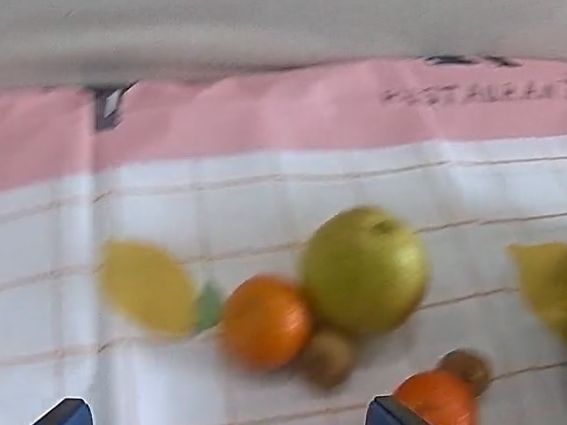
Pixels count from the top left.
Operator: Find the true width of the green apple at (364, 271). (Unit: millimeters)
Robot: 61
